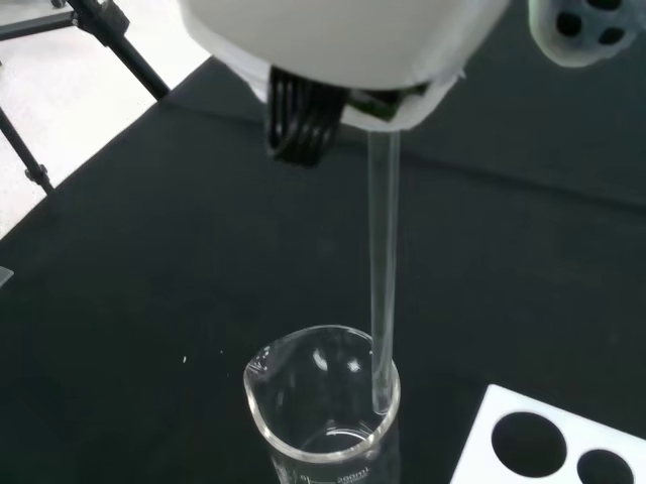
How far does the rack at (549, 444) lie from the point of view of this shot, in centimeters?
Depth: 25.9 centimeters.
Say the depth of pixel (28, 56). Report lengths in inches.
Pixel (28, 56) sits about 89.8 inches away.
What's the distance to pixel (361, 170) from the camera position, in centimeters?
It's about 52.8 centimeters away.
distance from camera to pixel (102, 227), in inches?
Roughly 20.2 inches from the viewpoint.
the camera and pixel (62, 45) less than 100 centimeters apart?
No
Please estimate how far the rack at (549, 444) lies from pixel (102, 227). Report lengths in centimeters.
That's roughly 38.8 centimeters.
